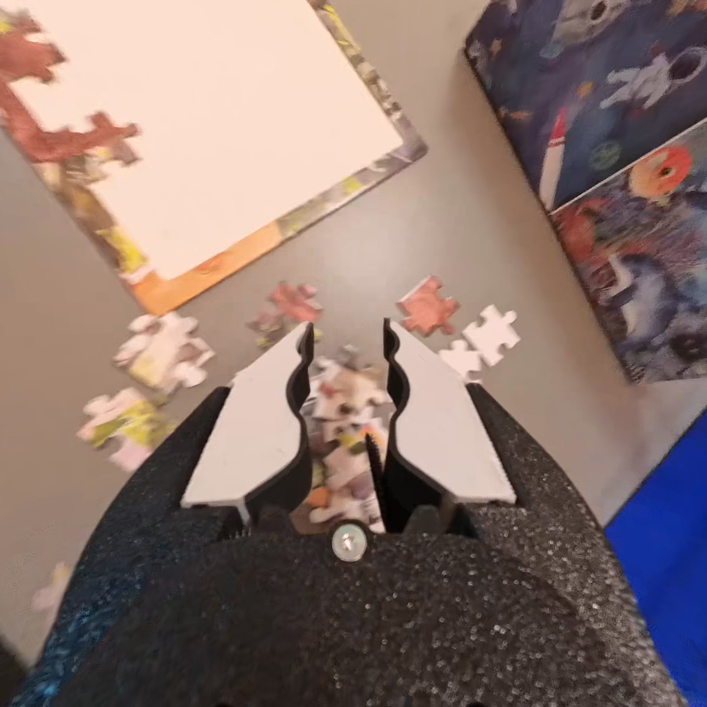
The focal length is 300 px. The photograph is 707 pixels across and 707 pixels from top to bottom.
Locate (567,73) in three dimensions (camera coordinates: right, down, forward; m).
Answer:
(0.139, -0.181, 0.192)

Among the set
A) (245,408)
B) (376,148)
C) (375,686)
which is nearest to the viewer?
(375,686)

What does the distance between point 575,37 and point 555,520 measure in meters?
0.277

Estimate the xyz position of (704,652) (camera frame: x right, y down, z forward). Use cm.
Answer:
(16.4, 13.9, 13.8)

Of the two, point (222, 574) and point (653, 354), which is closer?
point (222, 574)

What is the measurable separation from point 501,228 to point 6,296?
30.9 cm

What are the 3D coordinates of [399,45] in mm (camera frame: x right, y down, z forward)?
(34, -230, 221)

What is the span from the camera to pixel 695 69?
6.11 inches

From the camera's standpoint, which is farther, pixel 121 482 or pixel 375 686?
pixel 121 482

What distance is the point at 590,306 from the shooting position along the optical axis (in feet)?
0.780

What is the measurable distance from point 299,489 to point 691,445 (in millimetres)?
325

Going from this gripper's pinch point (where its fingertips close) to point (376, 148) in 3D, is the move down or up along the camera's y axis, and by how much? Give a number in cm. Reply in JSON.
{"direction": "up", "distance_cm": 13.0}

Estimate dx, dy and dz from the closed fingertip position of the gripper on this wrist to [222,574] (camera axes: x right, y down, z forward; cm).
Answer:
(-2.0, 5.1, -10.5)

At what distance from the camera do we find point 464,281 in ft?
0.705

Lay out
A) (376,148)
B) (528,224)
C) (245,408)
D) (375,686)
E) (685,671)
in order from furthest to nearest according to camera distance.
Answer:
1. (528,224)
2. (376,148)
3. (685,671)
4. (245,408)
5. (375,686)

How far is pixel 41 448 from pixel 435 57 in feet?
1.183

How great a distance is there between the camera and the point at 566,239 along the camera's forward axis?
0.232 metres

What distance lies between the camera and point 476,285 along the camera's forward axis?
0.712 feet

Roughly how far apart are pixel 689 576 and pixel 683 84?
27.0 cm

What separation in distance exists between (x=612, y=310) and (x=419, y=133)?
0.198 metres

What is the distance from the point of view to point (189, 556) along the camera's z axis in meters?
0.053

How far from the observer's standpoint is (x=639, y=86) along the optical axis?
172mm

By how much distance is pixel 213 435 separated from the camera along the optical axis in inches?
3.01

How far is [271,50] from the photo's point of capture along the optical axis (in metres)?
0.198

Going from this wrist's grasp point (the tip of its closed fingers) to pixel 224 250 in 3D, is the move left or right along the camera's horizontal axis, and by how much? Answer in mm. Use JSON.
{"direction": "left", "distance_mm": 77}

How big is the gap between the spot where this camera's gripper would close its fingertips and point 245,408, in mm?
80

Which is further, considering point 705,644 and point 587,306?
point 587,306
